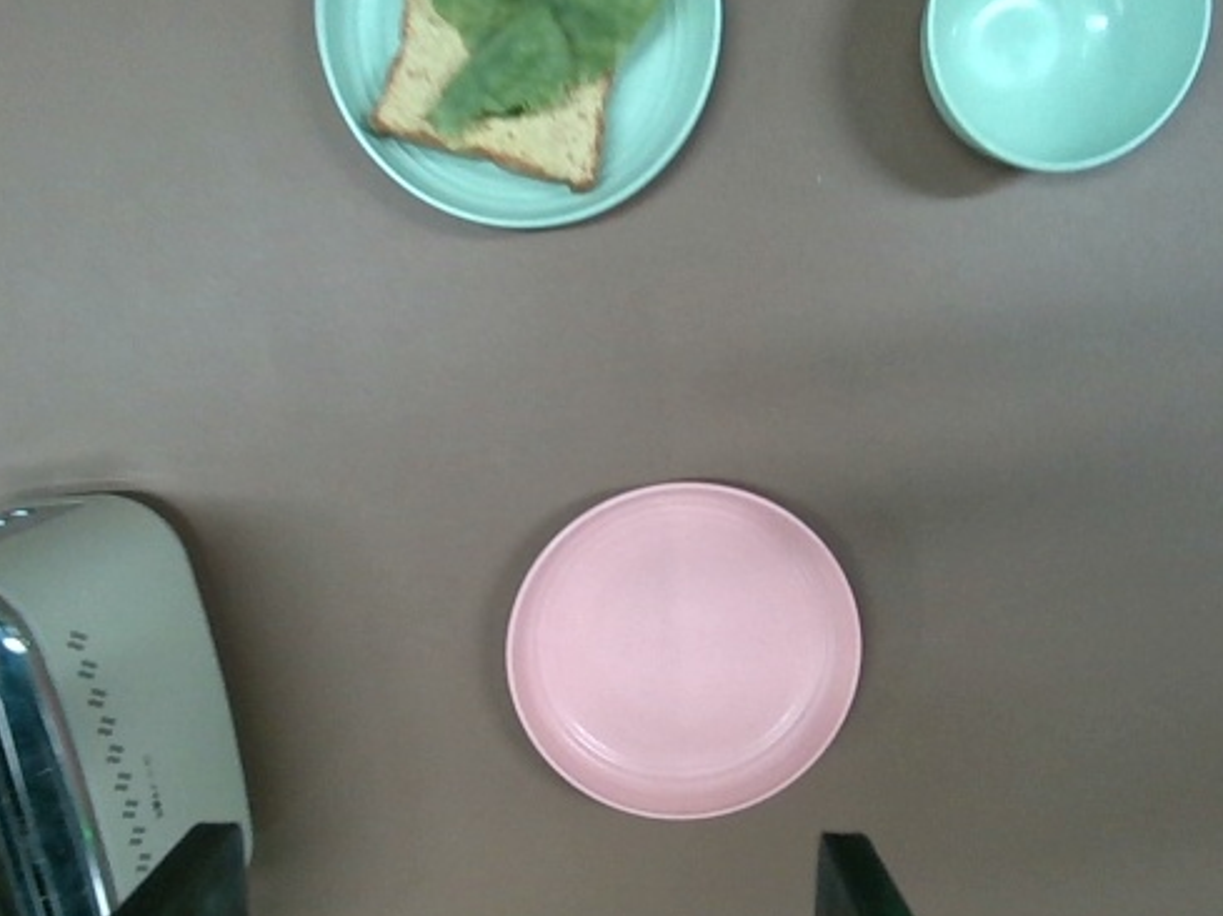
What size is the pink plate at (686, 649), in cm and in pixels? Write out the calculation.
Actual size ≈ 20.2 cm
Opposite edges: (506, 650), (861, 650)
Size in the image = 861 - 506 = 355 px
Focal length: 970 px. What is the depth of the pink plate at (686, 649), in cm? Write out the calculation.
Depth = focal length * actual size / size in the image = 970 * 20.2 / 355 = 55.2 cm
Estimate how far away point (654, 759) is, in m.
0.57
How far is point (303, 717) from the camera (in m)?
0.57
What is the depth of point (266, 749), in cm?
57.3
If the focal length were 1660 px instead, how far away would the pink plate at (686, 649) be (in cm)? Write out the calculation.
Depth = focal length * actual size / size in the image = 1660 * 20.2 / 355 = 94.5 cm
